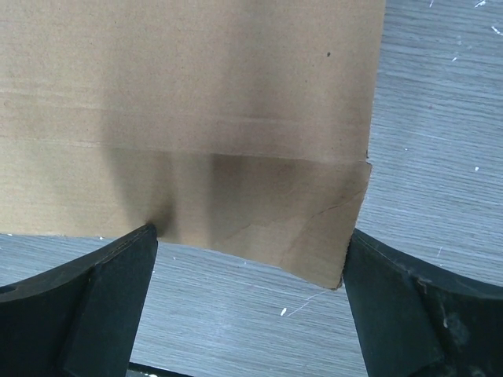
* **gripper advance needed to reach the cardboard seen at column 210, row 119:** 2 cm.
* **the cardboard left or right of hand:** Left.
